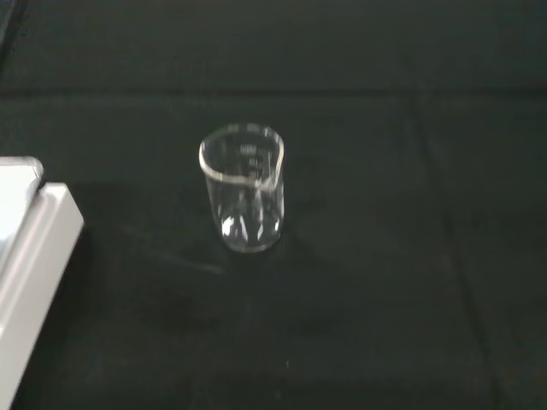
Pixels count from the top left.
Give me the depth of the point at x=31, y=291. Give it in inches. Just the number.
15.7
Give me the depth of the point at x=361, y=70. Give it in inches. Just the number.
25.2
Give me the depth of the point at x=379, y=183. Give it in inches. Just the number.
20.4
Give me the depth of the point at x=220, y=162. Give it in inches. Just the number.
17.7
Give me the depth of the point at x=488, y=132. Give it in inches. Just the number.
22.0
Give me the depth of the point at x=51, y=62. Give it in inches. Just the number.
26.3
